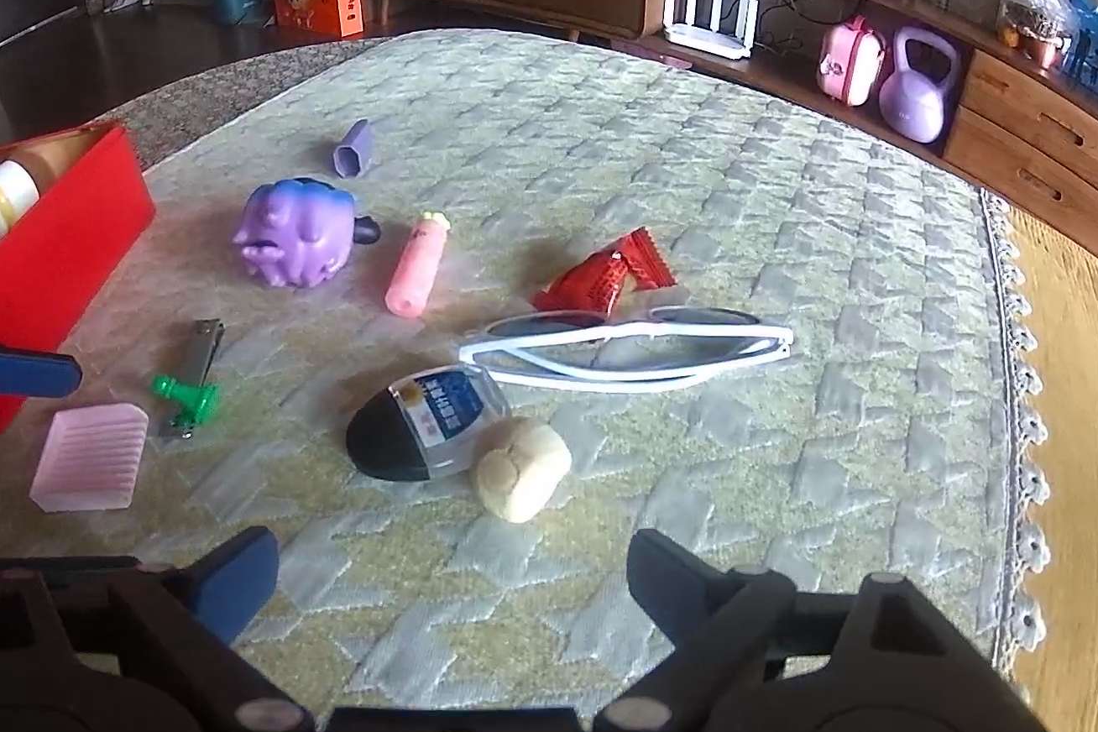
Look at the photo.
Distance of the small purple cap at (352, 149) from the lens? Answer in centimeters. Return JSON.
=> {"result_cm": 33.2}
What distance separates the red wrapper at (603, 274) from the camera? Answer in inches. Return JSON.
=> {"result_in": 9.5}
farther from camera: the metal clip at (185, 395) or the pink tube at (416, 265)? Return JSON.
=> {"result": "pink tube"}
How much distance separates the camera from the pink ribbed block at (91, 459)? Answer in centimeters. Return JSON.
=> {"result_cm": 21.1}
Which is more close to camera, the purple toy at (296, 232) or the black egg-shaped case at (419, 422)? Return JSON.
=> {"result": "black egg-shaped case"}
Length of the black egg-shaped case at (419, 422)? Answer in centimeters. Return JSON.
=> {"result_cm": 5.5}
